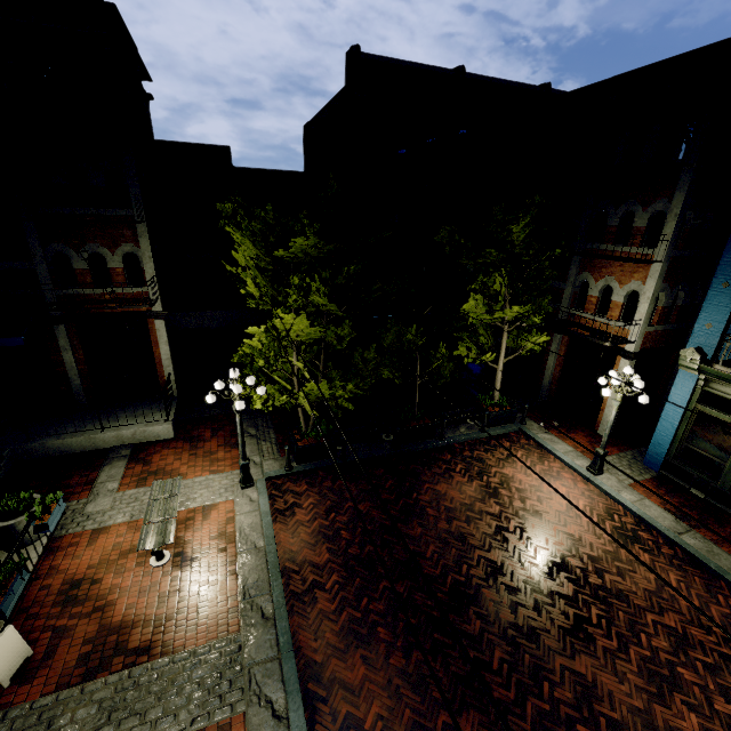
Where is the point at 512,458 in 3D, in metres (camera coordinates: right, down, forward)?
(5.06, 3.21, 12.59)

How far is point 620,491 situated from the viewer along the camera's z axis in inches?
434

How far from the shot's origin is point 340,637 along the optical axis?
7.10 m

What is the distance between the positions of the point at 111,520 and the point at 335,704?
7040mm

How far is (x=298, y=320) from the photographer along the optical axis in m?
9.05

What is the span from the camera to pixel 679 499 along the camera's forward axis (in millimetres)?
10812

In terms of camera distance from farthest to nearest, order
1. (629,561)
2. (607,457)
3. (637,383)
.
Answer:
(607,457)
(637,383)
(629,561)

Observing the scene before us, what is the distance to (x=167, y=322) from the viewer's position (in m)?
15.5

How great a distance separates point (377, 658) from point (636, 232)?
14.3 meters

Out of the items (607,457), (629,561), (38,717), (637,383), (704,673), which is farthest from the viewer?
(607,457)

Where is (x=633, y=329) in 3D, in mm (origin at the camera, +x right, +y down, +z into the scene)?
(8931, -1200, 12188)

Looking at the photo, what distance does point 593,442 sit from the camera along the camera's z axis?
1347cm

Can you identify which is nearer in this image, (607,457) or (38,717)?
(38,717)

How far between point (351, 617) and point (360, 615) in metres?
0.19

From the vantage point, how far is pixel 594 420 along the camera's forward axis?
14570 mm

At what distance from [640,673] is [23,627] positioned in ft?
38.0

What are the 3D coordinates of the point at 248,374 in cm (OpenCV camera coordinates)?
(-327, 24, 1020)

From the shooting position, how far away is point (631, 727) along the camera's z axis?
599 centimetres

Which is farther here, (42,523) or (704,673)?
(42,523)

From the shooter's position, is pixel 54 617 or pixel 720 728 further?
pixel 54 617

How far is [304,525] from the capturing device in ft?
31.5

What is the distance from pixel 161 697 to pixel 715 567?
12.0m

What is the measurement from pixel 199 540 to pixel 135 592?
1540 mm
